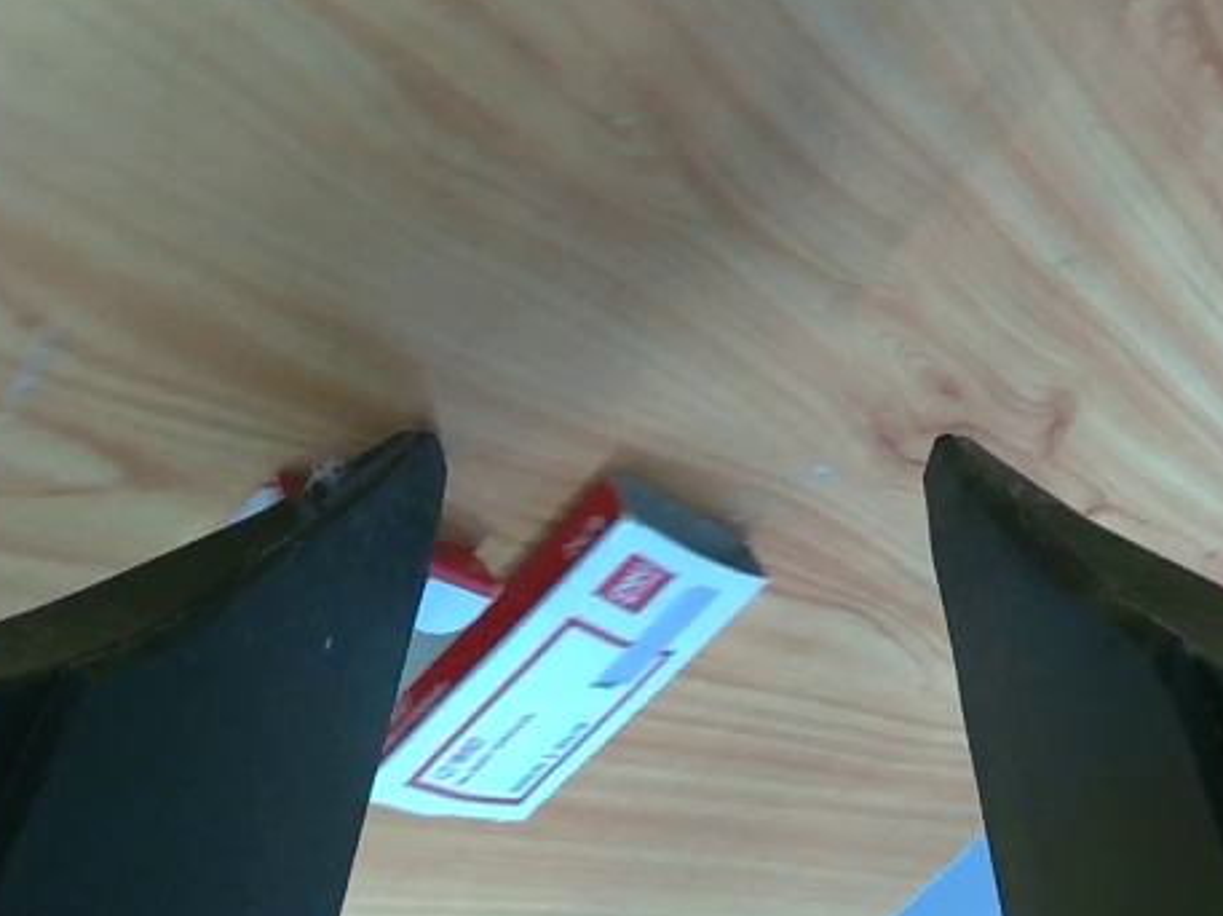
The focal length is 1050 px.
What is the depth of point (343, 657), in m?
0.111
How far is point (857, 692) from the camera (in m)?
0.248
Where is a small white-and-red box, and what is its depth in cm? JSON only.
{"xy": [635, 579], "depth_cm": 16.9}
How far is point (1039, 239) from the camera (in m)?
0.184
